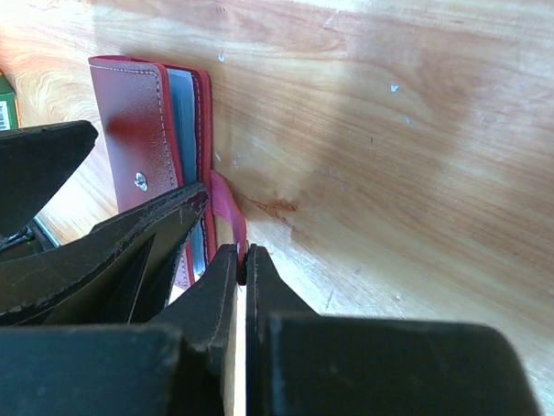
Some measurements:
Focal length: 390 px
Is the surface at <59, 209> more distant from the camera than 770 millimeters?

No.

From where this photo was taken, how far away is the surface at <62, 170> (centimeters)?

18.1 centimeters.

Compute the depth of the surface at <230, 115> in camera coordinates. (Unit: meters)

0.151 meters.

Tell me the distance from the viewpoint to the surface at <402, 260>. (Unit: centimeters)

11.9 centimeters.

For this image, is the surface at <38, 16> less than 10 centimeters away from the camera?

No.

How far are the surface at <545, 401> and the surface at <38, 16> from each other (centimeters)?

32.7 centimeters.

